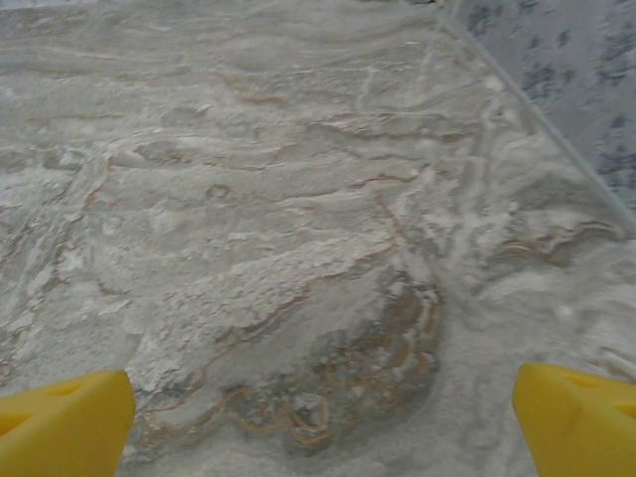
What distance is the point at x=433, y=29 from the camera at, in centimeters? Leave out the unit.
35

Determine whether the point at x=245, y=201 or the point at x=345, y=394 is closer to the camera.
point at x=345, y=394

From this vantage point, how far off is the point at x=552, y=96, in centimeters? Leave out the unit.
35

